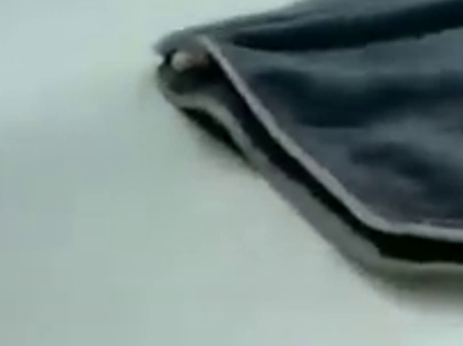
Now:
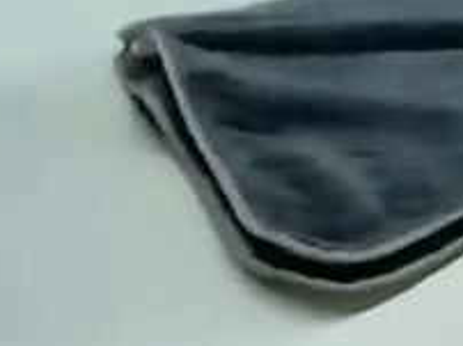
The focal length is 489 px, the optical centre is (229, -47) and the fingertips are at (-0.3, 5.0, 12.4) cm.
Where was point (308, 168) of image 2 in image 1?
[415, 153]
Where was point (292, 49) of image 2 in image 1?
[353, 39]
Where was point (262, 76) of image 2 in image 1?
[330, 69]
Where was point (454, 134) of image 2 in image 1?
out of view
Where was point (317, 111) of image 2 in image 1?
[399, 95]
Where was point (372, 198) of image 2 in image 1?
out of view
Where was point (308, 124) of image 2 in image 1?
[393, 111]
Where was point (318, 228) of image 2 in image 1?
[453, 212]
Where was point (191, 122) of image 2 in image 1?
[271, 126]
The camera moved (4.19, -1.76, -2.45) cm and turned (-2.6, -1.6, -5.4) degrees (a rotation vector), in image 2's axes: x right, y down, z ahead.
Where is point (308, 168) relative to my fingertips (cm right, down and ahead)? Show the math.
In image 1: (415, 153)
Lens distortion: too large to triangulate
Estimated depth ≈ 22.7 cm
Right of the camera ≈ 4.0 cm
Down from the camera ≈ 10.8 cm
From the fingertips = (right, down, depth) - fingertips = (4.0, 10.8, 22.7) - (-0.3, 5.0, 12.4) = (4.3, 5.8, 10.3) cm
Between the fingers? no
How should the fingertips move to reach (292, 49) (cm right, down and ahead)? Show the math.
In image 1: (353, 39)
Lens distortion: small
Without the rotation = (353, 39) rotated by (2.6, 1.6, 5.4) degrees = (359, 29)
Shift in x = 359 - 292 = 67 px
Pixels from centre = 359 - 229 = 130 px
Depth = (focal length × move right - pixels from centre × move ahead) / shift = (489 × 4.19 - 130 × (-2.45)) / 67 = (2048.91 - (-318.5)) / 67 = 2367.41 / 67 = 35.3 cm
Right of the camera ≈ 4.7 cm
Down from the camera ≈ 7.1 cm
From the fingertips = (right, down, depth) - fingertips = (4.7, 7.1, 35.3) - (-0.3, 5.0, 12.4) = (5.0, 2.1, 22.9) cm
Between the fingers? no
